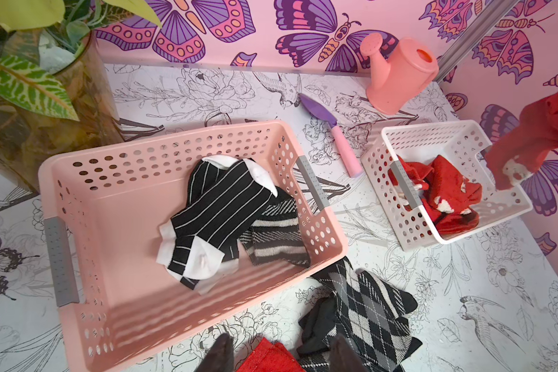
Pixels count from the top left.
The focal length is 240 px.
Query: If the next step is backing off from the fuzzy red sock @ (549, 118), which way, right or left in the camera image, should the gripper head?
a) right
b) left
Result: b)
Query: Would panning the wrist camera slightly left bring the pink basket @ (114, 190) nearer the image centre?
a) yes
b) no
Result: a)
